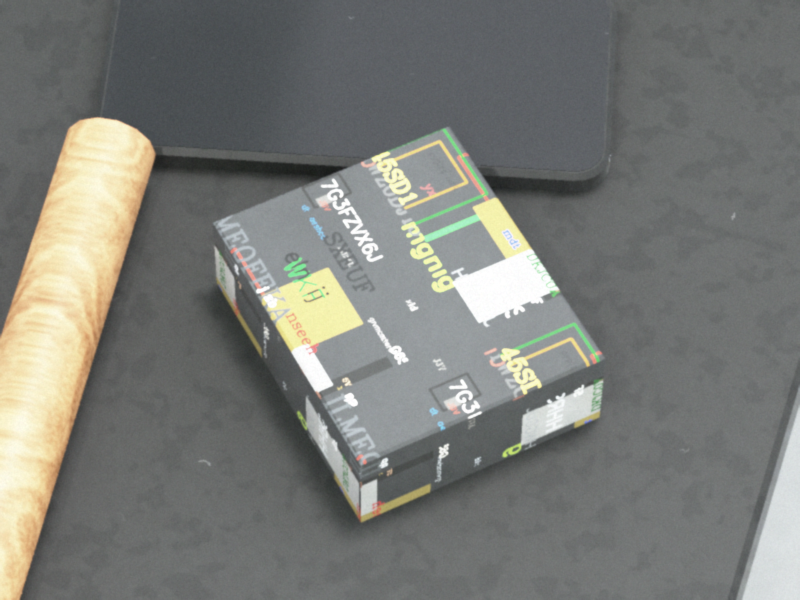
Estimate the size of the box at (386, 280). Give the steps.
True size ~ 8.9 cm
Endpoints: (324, 177), (496, 462)
Size in pixels = sqrt((496 - 324)**2 + (462 - 177)**2) = 333 px
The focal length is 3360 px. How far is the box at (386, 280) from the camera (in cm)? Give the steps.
Depth = focal length * true size / size in pixels = 3360 * 8.9 / 333 = 89.8 cm
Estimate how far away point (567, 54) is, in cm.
93.7
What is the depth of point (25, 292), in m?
0.870
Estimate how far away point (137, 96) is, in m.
0.927
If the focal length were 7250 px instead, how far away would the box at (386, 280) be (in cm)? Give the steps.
Depth = focal length * true size / size in pixels = 7250 * 8.9 / 333 = 193.8 cm
